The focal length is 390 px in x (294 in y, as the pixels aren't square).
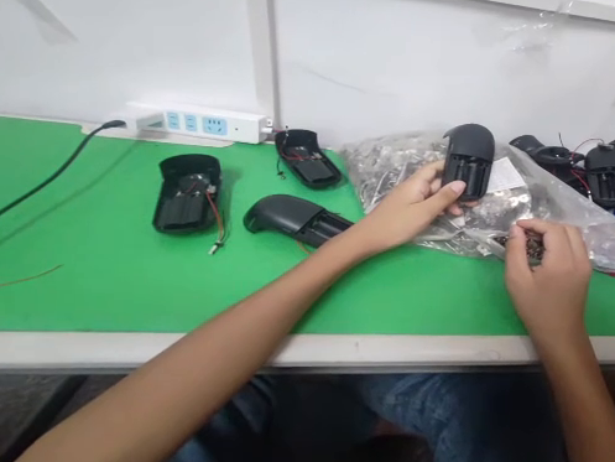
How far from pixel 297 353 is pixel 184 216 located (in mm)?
221

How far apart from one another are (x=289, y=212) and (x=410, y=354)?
0.746ft

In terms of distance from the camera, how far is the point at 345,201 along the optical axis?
550 mm

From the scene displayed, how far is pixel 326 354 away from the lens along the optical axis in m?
0.386

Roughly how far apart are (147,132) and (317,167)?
0.926ft

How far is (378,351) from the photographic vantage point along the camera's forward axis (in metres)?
0.381

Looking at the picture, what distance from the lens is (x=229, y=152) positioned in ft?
2.090

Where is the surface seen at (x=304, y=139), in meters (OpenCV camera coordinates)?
(-0.009, -0.180, 0.596)

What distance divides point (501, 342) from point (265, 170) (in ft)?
1.354

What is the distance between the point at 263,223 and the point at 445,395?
0.401 m

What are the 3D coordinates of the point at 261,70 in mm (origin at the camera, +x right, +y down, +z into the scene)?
(-70, -297, 556)

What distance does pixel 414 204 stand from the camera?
0.394m

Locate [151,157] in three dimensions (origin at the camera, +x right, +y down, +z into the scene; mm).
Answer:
(-202, -140, 621)

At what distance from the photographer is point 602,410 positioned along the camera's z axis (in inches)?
11.86

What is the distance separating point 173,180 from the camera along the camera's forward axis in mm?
556

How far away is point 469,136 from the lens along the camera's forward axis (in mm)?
409

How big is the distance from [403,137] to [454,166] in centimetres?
12.4

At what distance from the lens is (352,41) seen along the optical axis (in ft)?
1.588
